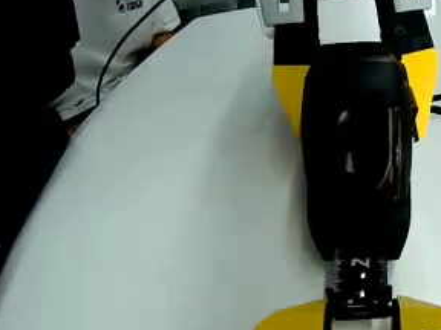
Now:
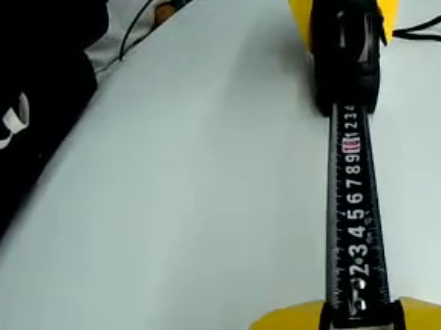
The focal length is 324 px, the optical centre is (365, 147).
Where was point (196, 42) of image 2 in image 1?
[178, 93]
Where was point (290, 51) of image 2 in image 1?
[286, 127]
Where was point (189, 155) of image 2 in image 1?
[149, 306]
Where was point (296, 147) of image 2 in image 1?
hidden
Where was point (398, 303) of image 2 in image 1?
on the gripper
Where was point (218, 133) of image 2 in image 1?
[184, 277]
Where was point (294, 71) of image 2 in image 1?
[289, 168]
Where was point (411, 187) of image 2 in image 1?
out of view
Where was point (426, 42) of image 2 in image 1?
out of view
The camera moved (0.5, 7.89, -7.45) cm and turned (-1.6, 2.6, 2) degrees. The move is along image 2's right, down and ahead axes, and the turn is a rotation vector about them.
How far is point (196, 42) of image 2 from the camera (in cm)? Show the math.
Match in image 1: (178, 93)
Lens distortion: too large to triangulate
Estimated depth ≈ 36.1 cm
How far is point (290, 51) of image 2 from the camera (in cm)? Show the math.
Match in image 1: (286, 127)
Lens distortion: too large to triangulate
Estimated depth ≈ 31.3 cm
